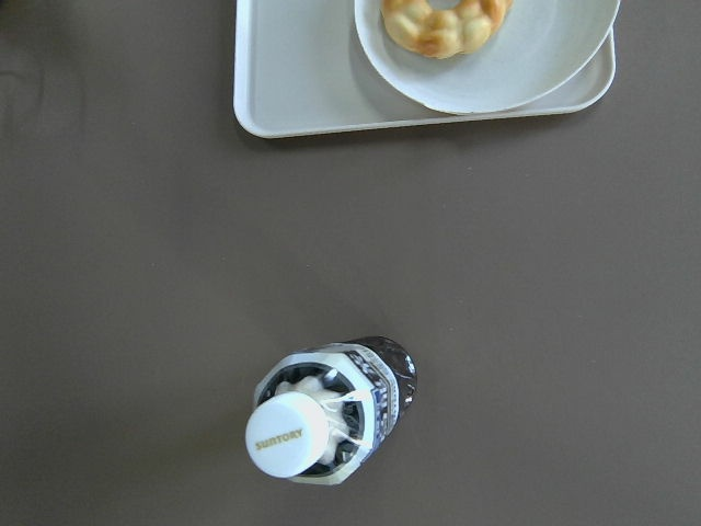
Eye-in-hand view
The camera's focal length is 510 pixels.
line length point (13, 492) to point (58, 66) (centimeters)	41.3
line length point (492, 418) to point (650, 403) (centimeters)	10.8
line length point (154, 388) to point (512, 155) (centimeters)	35.8
